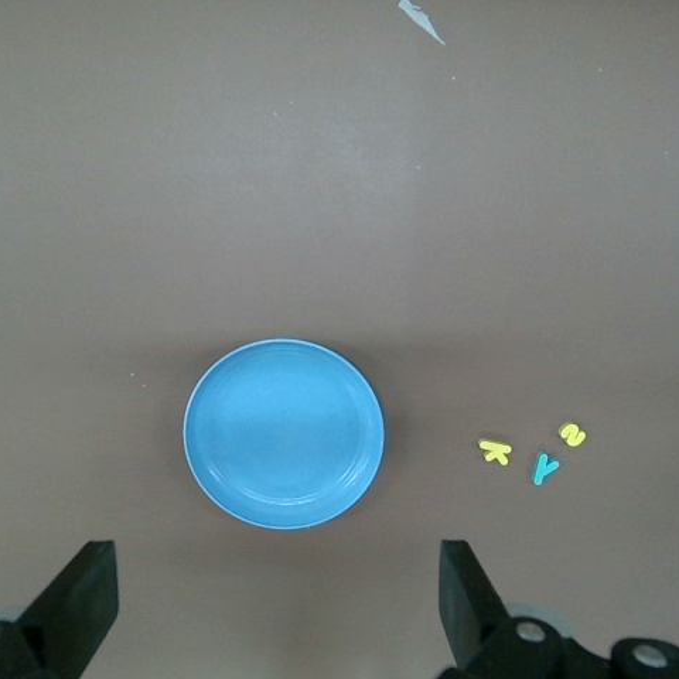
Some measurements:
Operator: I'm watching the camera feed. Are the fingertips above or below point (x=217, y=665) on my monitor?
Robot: Above
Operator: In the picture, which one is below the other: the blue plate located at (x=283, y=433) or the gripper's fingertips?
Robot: The gripper's fingertips
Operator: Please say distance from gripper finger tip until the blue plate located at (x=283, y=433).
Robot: Roughly 15.8 inches
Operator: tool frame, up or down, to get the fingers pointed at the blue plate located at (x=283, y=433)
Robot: Down
